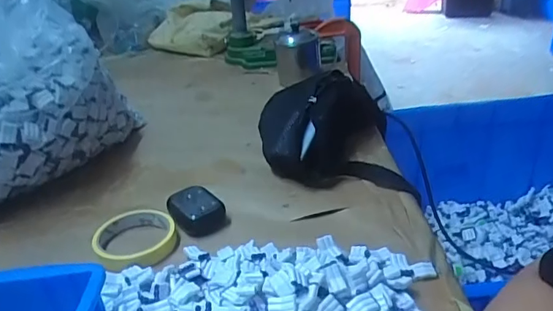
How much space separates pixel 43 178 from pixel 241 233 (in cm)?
29.8

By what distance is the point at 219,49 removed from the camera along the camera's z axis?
1257 millimetres

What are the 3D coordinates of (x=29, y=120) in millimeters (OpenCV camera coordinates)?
(-316, -45, 603)

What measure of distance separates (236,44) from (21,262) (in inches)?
30.35

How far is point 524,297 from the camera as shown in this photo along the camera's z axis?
34.9 cm

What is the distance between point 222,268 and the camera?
46.0cm

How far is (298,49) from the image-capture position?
37.39 inches

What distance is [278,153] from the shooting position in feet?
2.093

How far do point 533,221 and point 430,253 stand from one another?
63.2 centimetres

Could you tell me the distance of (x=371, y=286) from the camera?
423 mm

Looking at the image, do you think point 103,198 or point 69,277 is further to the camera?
point 103,198

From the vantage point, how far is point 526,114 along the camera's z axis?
98.3cm

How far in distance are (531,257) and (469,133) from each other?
26.1 cm

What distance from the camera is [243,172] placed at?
2.284ft

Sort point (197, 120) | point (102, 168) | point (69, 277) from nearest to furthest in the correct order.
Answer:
point (69, 277), point (102, 168), point (197, 120)

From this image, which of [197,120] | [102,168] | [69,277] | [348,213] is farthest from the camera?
[197,120]

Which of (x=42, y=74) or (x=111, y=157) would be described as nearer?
(x=42, y=74)

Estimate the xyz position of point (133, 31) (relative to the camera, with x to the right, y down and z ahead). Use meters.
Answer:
(-0.416, -0.361, 1.369)

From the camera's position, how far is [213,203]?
57.3cm

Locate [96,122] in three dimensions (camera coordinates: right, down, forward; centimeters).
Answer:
(-26.7, -5.0, 70.0)

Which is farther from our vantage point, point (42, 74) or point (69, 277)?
point (42, 74)

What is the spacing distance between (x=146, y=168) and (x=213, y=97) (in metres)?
0.315

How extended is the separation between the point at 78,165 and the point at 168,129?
0.188 m
